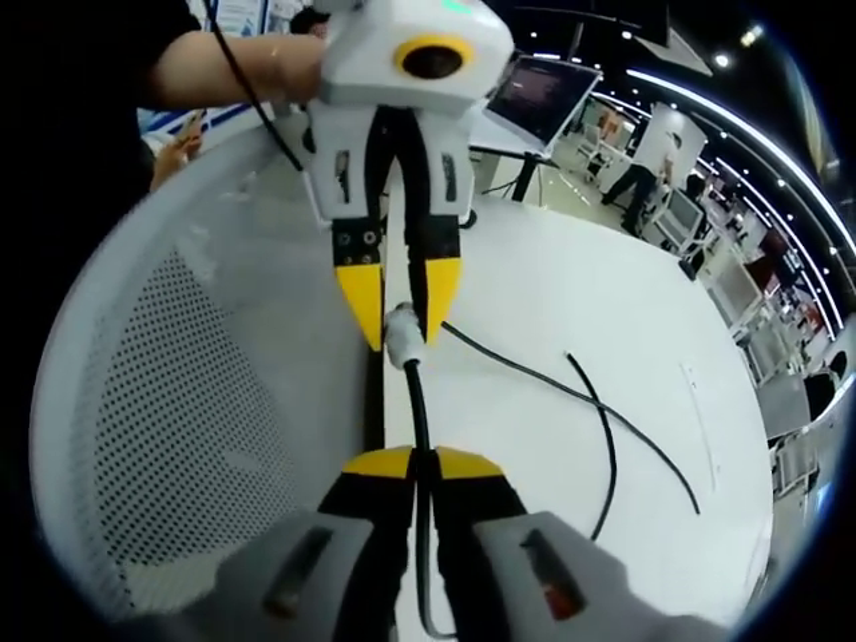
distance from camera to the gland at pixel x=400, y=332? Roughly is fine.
6 inches
